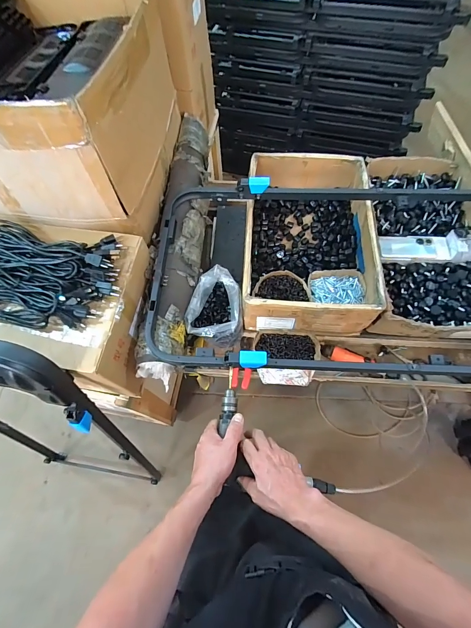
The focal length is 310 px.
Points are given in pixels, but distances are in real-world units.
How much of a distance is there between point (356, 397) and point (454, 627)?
121.1 centimetres

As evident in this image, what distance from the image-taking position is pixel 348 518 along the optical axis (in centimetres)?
45.2

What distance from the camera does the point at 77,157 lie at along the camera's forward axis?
1.959 feet

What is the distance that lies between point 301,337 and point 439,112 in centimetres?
94.2

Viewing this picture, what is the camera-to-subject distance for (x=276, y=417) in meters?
1.478

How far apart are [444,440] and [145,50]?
1.802m

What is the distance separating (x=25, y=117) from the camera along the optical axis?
51.9 cm

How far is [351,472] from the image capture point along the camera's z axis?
1.276 meters

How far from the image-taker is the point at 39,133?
54.5 cm

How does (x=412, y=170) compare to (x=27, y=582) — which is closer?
(x=412, y=170)

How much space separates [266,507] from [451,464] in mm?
1293

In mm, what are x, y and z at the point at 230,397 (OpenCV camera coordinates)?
(-11, 169, 625)

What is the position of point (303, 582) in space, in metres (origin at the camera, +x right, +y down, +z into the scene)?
(0.079, 0.311, 0.358)

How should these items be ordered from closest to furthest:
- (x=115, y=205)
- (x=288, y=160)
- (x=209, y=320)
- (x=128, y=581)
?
(x=128, y=581), (x=115, y=205), (x=209, y=320), (x=288, y=160)

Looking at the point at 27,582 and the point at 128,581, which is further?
the point at 27,582

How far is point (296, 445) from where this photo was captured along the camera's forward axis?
141.7 cm

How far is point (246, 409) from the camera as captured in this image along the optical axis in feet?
4.905

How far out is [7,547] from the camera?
1278 millimetres

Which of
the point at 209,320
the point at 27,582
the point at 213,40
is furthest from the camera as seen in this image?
the point at 213,40

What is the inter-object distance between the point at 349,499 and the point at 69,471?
1294 millimetres

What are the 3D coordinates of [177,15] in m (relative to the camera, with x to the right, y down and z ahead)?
(-0.154, -0.792, 0.819)

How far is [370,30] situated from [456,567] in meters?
2.168

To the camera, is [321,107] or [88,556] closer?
[88,556]
